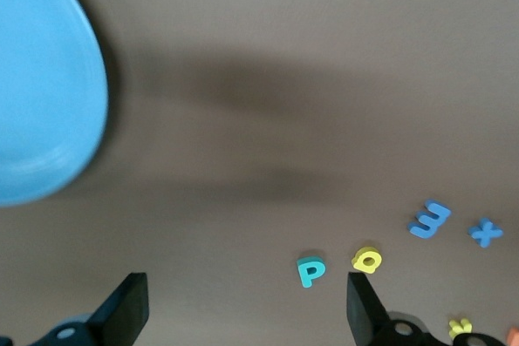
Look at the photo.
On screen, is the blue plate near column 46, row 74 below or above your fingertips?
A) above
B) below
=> A) above
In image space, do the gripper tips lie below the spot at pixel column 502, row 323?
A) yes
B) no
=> B) no
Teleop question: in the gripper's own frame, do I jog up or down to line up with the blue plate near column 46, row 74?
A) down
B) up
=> B) up
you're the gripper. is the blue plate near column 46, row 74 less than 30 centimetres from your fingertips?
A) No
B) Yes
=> B) Yes
